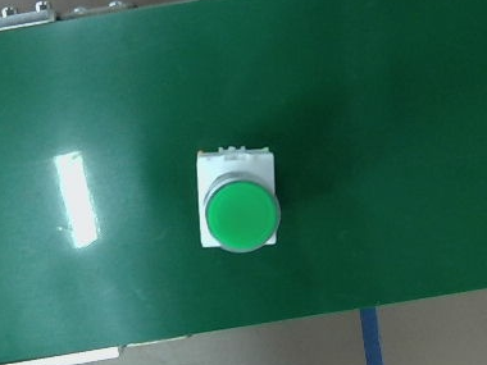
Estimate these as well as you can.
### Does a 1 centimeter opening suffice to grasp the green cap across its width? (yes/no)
no

